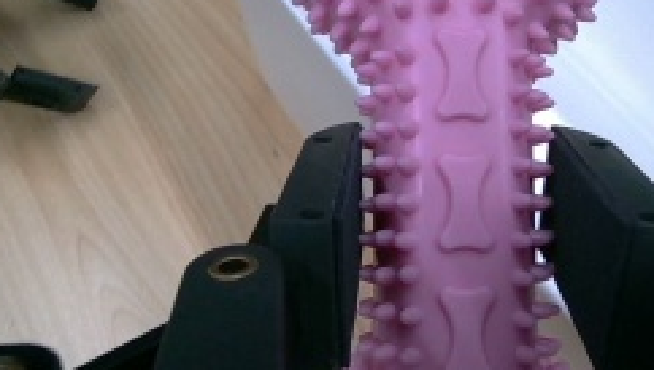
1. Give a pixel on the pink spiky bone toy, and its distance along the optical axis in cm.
<449, 166>, 9.2 centimeters
